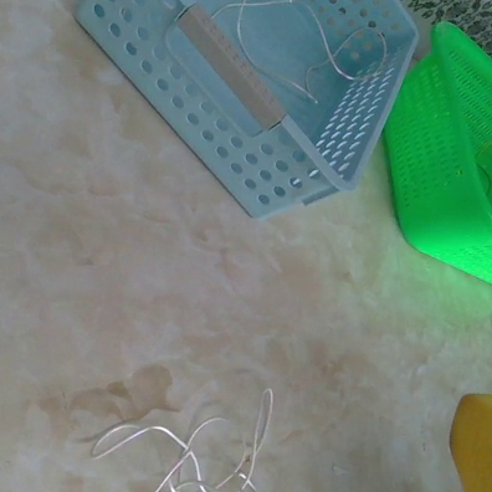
Keeping the gripper fixed, to line up with it the blue basket near [282, 149] would have to be pushed in this view to the left.
Carrying the blue basket near [282, 149] to the green basket near [481, 218] means a horizontal move to the right in the frame.
